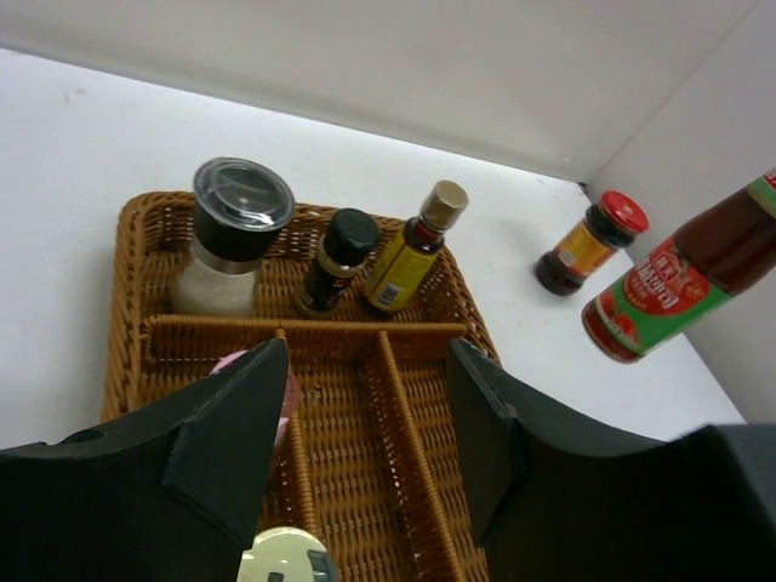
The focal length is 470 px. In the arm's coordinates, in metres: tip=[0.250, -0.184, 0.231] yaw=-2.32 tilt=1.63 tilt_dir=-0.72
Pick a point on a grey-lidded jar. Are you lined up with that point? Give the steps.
Grey-lidded jar: at (244, 203)
Going straight down, the gripper lands at: (227, 538)
Error right in the image ≈ -0.050 m (measured in the arm's xy plane; from this camera angle, the point appears right of the landing spot)
Error up in the image ≈ 0.146 m
Image right, in the arm's axes = (cos(yaw), sin(yaw)) = (cos(-2.32), sin(-2.32)) = (-0.681, -0.732)
Image up, in the arm's axes = (-sin(yaw), cos(yaw)) = (0.732, -0.681)
Move = error right × image right + error up × image up = -0.050 × (-0.681, -0.732) + 0.146 × (0.732, -0.681) = (0.141, -0.063) m
Target = tip + move = (0.250, -0.184) + (0.141, -0.063) = (0.391, -0.247) m
Distance to move = √(0.141² + (-0.063)²) = 0.154 m
Lined up (within 0.02 m)? 0.154 ≥ 0.02, so no
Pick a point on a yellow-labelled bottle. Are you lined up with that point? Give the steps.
Yellow-labelled bottle: at (416, 247)
Going straight down, the gripper lands at: (227, 538)
Error right in the image ≈ 0.083 m
Error up in the image ≈ 0.195 m
Image right, in the arm's axes = (cos(yaw), sin(yaw)) = (cos(-2.32), sin(-2.32)) = (-0.681, -0.732)
Image up, in the arm's axes = (-sin(yaw), cos(yaw)) = (0.732, -0.681)
Move = error right × image right + error up × image up = 0.083 × (-0.681, -0.732) + 0.195 × (0.732, -0.681) = (0.086, -0.194) m
Target = tip + move = (0.250, -0.184) + (0.086, -0.194) = (0.336, -0.378) m
Distance to move = √(0.086² + (-0.194)²) = 0.212 m
Lined up (within 0.02 m)? 0.212 ≥ 0.02, so no
